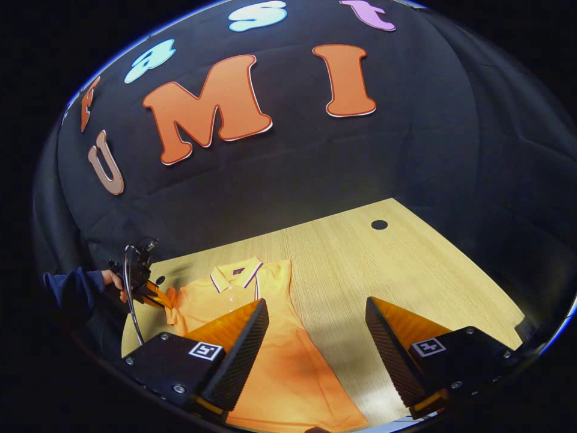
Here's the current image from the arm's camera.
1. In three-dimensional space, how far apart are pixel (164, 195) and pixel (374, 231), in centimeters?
approximately 67 cm
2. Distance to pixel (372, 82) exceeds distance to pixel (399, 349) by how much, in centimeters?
approximately 32 cm
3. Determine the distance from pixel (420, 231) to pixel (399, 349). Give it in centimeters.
approximately 50 cm
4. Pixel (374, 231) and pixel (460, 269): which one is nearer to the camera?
pixel (460, 269)
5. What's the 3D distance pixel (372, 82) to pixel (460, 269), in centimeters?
approximately 61 cm
